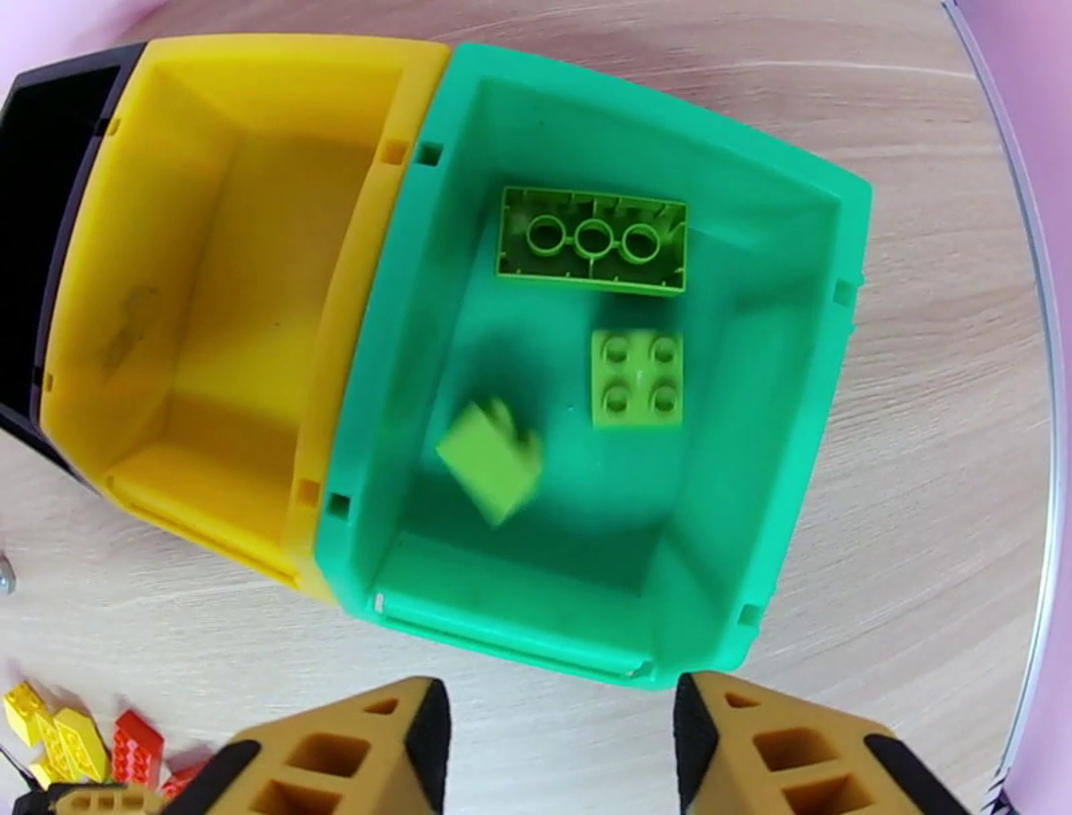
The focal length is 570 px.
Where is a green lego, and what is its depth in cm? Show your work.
Position in the image: (619, 244)
Edges: (500, 233), (684, 250)
Span in pixels = √((684 - 500)² + (250 - 233)²) = 185 px
Real span ≈ 6.2 cm
Distance from the camera = focal length · real span / span in pixels = 570 · 6.2 / 185 = 19.1 cm
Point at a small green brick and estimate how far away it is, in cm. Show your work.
Position in the image: (638, 366)
Edges: (637, 331), (637, 426)
Span in pixels = 426 - 331 = 95 px
Real span ≈ 3.2 cm
Distance from the camera = focal length · real span / span in pixels = 570 · 3.2 / 95 = 19.2 cm
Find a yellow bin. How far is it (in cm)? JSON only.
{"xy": [255, 154], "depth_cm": 19.6}
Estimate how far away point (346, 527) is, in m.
0.133
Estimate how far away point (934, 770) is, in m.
0.237
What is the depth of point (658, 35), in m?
0.194
